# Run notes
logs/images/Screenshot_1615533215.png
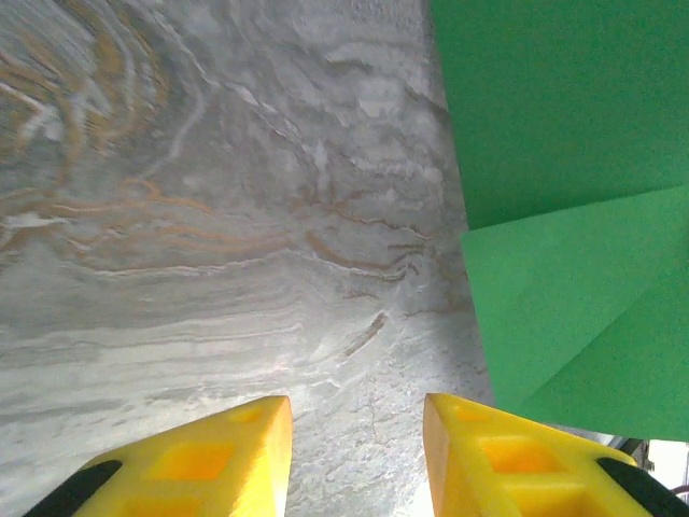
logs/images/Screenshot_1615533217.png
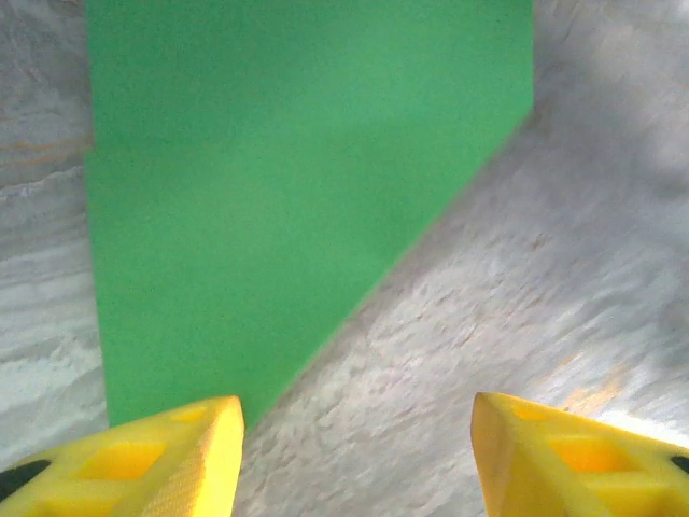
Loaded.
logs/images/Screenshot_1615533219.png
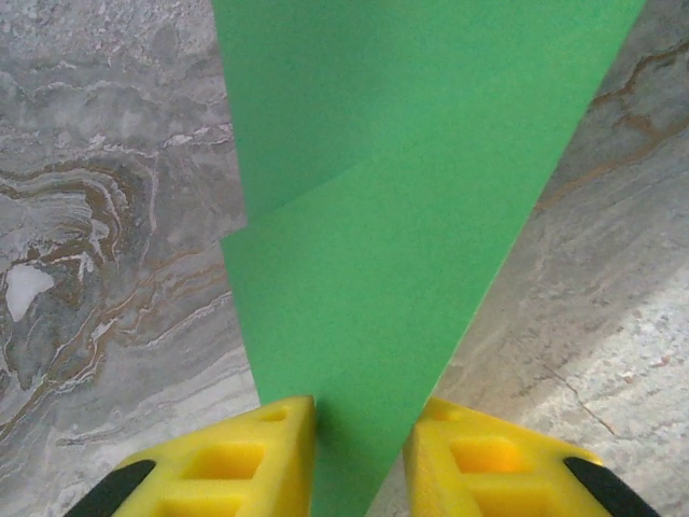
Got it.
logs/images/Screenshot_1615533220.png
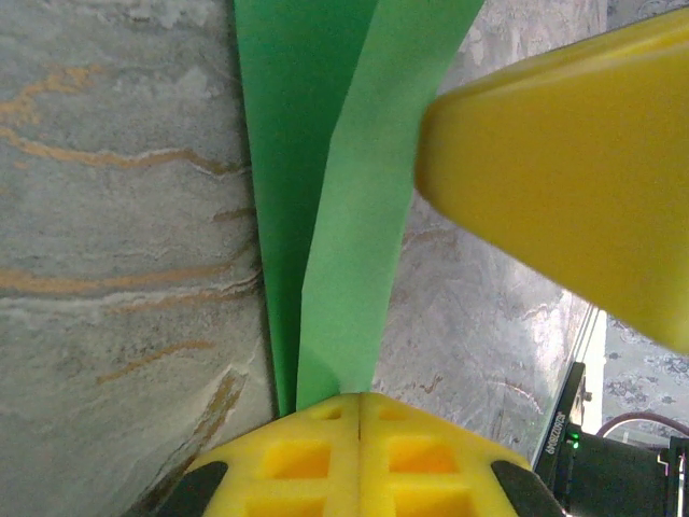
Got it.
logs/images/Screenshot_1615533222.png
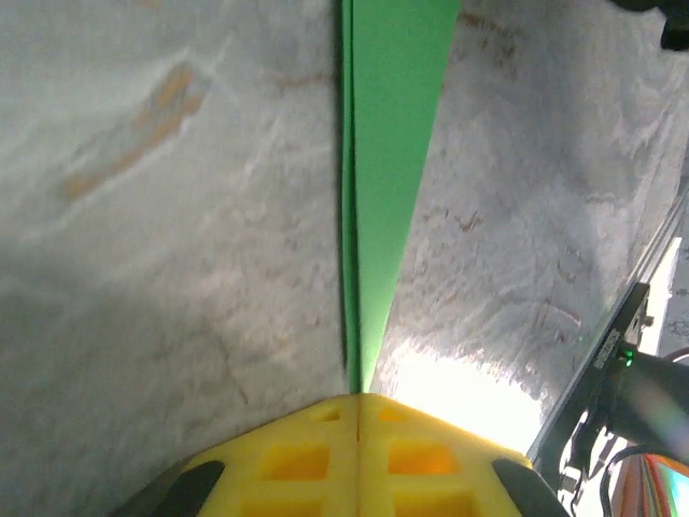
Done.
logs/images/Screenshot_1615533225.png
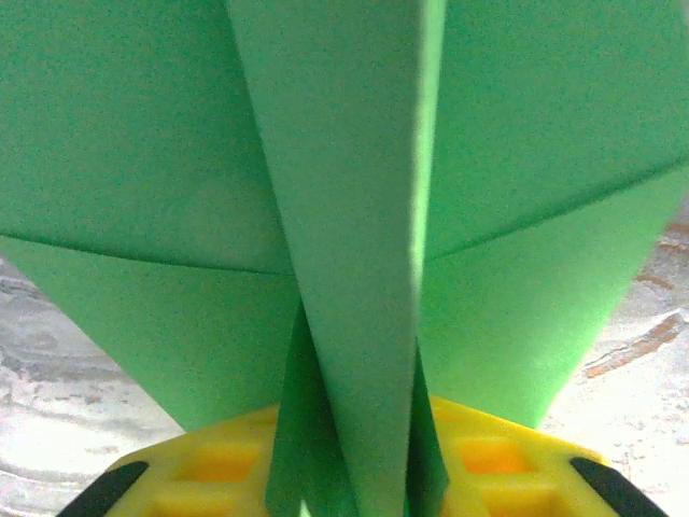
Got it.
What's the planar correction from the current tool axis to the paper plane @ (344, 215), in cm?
0.2 to the left, 5.4 up
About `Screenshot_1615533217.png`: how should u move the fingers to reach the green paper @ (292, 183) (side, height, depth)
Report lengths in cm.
1.8 to the left, 4.0 up, 4.4 forward
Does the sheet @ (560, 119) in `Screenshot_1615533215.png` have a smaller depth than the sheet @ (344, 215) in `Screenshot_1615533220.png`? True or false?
false
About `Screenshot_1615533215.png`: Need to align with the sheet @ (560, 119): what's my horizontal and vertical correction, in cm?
7.6 to the right, 5.1 up
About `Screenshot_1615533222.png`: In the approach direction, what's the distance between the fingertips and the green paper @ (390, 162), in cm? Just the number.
1.9
